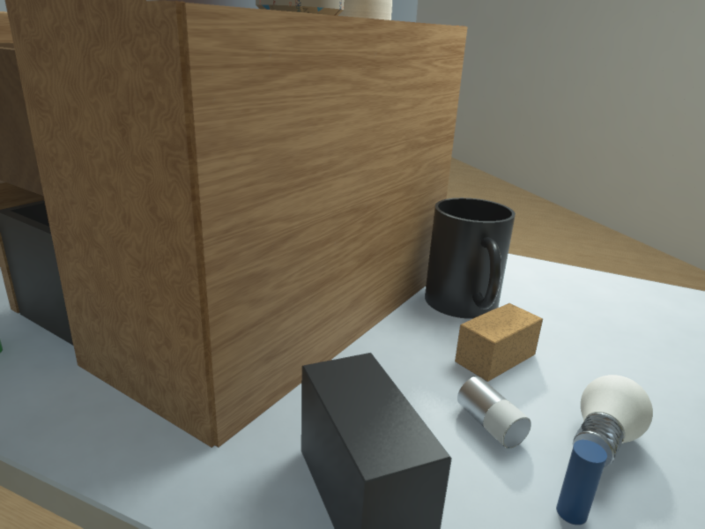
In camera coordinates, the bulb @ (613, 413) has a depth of 34.7cm.
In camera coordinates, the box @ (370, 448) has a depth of 26.2cm.
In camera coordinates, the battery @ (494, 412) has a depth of 36.5cm.
